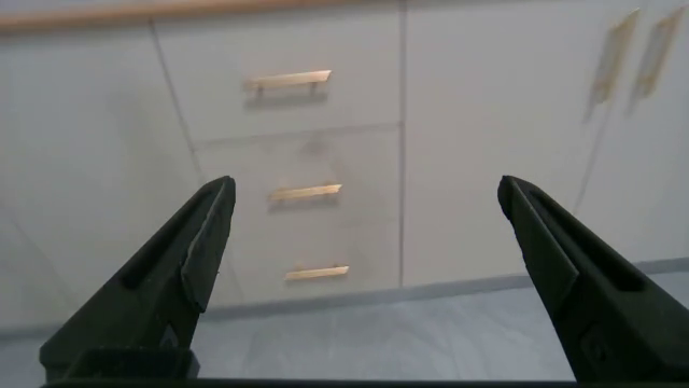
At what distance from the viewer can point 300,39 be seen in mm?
595

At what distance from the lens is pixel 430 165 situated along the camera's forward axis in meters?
0.764

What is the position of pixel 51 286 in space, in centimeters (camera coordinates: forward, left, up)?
(86.5, 72.3, -22.5)

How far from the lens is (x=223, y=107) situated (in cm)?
64.3

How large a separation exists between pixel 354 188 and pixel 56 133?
1.890 ft

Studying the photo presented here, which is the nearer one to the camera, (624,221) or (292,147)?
(292,147)

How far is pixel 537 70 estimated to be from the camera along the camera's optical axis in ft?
2.208

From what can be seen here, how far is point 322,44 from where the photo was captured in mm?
604

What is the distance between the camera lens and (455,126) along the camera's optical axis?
28.37 inches

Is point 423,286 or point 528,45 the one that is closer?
point 528,45

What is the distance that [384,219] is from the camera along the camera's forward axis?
0.832 meters

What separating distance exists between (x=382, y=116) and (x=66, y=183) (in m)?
0.648

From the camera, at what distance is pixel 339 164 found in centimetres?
73.7

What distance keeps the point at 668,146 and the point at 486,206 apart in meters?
0.421

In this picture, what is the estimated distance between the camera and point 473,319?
3.024ft

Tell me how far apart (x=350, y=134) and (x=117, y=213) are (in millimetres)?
527

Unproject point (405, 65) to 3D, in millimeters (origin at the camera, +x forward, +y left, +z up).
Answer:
(641, -111, 235)

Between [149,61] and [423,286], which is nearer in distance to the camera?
[149,61]

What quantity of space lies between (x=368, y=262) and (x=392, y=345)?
0.712 ft

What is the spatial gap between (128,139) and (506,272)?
3.230ft

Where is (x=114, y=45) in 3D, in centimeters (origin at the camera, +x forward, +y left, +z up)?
(57.1, 37.4, 24.3)
